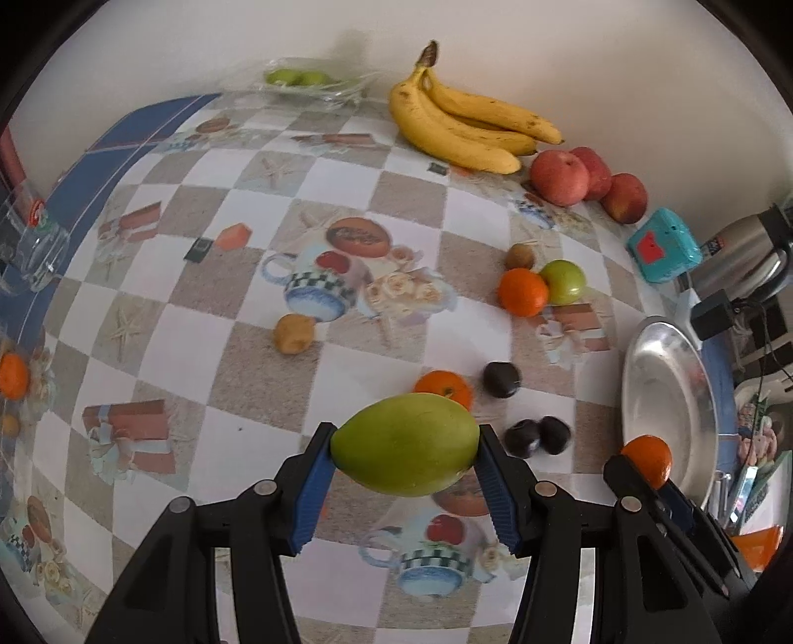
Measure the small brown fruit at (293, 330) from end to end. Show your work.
Physical size ≈ 2.5 cm
Endpoints: (291, 354), (296, 314)
Size in the image = sqrt((296 - 291)^2 + (354 - 314)^2) = 40 px
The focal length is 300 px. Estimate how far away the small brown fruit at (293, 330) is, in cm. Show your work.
Distance from the camera = focal length * physical size / size in the image = 300 * 2.5 / 40 = 18.8 cm
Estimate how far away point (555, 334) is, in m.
0.235
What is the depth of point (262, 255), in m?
0.206
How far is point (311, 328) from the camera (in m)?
0.179
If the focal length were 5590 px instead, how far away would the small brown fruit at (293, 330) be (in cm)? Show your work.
Distance from the camera = focal length * physical size / size in the image = 5590 * 2.5 / 40 = 349.4 cm
